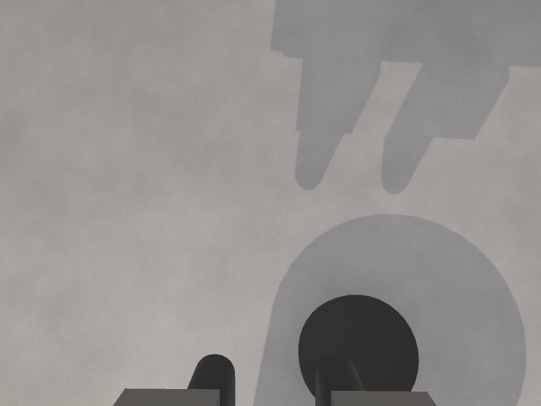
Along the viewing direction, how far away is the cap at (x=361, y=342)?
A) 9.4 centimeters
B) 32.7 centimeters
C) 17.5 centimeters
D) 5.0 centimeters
C

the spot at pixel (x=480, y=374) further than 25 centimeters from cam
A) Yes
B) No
B

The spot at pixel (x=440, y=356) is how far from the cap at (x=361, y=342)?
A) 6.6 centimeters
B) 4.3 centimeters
B

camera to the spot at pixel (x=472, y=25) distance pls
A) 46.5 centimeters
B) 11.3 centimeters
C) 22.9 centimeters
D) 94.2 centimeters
C

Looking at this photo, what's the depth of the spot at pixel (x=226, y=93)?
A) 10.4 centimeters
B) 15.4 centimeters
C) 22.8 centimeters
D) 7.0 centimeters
C

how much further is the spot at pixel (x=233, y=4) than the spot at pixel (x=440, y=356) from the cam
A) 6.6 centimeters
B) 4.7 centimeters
B

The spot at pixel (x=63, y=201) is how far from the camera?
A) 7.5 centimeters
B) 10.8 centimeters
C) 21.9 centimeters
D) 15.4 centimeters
C

